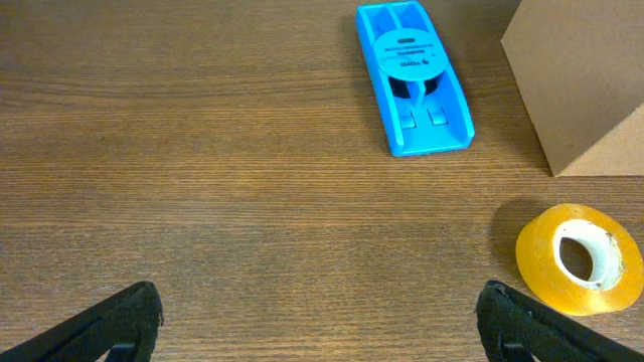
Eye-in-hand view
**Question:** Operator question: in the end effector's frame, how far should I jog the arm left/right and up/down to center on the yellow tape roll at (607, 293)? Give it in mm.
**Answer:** 141 mm to the right, 47 mm down

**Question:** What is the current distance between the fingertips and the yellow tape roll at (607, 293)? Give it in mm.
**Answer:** 156 mm

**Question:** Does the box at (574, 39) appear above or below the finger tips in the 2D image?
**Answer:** above

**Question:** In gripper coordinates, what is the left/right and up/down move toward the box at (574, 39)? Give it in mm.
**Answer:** 152 mm to the right, 64 mm up

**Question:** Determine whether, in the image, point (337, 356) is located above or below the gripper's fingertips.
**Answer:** below

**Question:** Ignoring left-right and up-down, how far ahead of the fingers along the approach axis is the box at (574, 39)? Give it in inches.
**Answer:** 6 in

